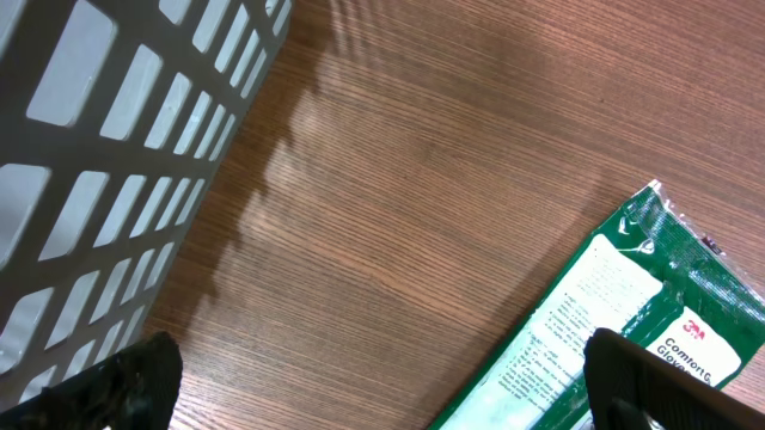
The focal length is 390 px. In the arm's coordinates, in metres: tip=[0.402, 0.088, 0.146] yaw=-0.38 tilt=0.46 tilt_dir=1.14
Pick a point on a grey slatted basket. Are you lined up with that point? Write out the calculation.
Grey slatted basket: pixel (132, 75)
Where the gripper would land: (375, 269)
Error right in the image: about -0.067 m
Error up in the image: about 0.070 m
Image right, in the arm's axes = (cos(yaw), sin(yaw)) = (cos(-0.38), sin(-0.38)) = (0.929, -0.371)
Image up, in the arm's axes = (-sin(yaw), cos(yaw)) = (0.371, 0.929)
Move = error right * image right + error up * image up = -0.067 * (0.929, -0.371) + 0.070 * (0.371, 0.929) = (-0.036, 0.090) m
Goal = tip + move = (0.402, 0.088) + (-0.036, 0.090) = (0.366, 0.178) m
Distance to move = sqrt((-0.036)^2 + 0.090^2) = 0.097 m
Lined up (within 0.02 m)? 0.097 >= 0.02, so no
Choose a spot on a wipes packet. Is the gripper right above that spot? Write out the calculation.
Wipes packet: pixel (647, 284)
Where the gripper would land: (375, 269)
Error right in the image: about 0.174 m
Error up in the image: about -0.007 m
Image right, in the arm's axes = (cos(yaw), sin(yaw)) = (cos(-0.38), sin(-0.38)) = (0.929, -0.371)
Image up, in the arm's axes = (-sin(yaw), cos(yaw)) = (0.371, 0.929)
Move = error right * image right + error up * image up = 0.174 * (0.929, -0.371) + (-0.007) * (0.371, 0.929) = (0.159, -0.071) m
Goal = tip + move = (0.402, 0.088) + (0.159, -0.071) = (0.561, 0.017) m
Distance to move = sqrt(0.159^2 + (-0.071)^2) = 0.174 m
Lined up (within 0.02 m)? 0.174 >= 0.02, so no
